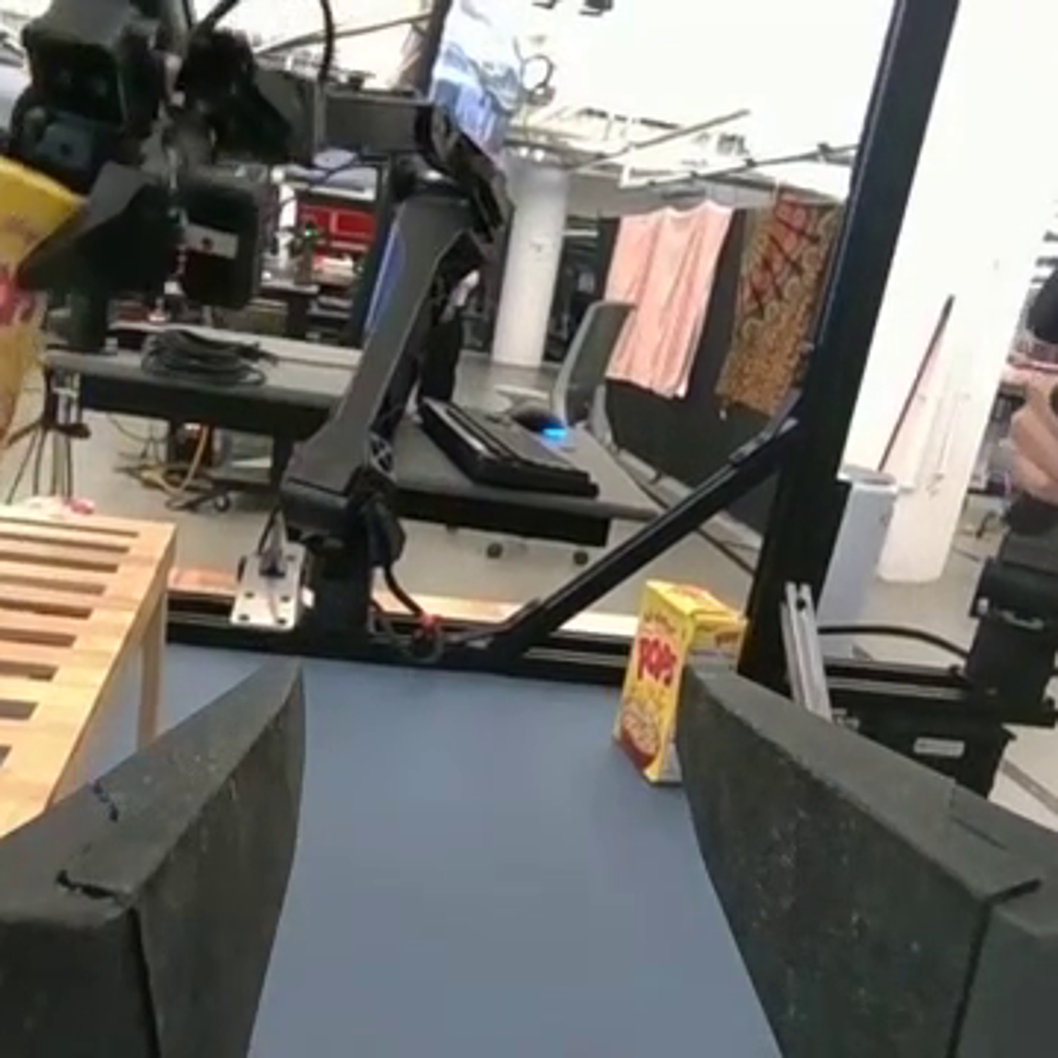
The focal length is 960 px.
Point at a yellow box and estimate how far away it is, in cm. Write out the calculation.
Pixel: (689, 627)
Edge pixels: (656, 779), (698, 590)
Apparent size = √((698 − 656)² + (779 − 590)²) = 194 px
Actual size ≈ 13.1 cm
Depth = focal length × actual size / apparent size = 960 × 13.1 / 194 = 64.8 cm
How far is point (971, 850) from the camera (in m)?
0.064
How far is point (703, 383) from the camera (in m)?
5.308
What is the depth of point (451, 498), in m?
1.150
